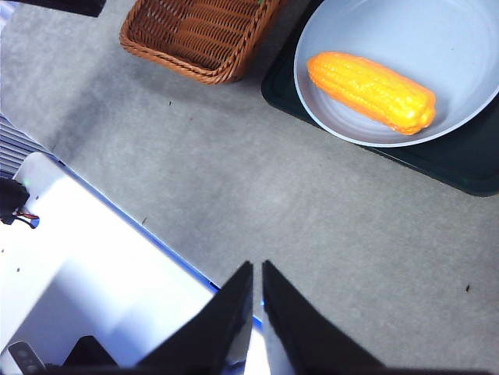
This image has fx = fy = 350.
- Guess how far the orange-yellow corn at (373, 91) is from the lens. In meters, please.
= 0.315
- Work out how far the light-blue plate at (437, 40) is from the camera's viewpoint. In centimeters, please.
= 34.3
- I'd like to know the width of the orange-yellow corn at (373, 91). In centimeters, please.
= 4.7
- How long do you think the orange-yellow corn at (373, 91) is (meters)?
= 0.135
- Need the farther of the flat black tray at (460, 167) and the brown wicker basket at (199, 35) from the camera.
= brown wicker basket
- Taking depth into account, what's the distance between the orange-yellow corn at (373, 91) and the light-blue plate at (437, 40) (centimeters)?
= 9.6
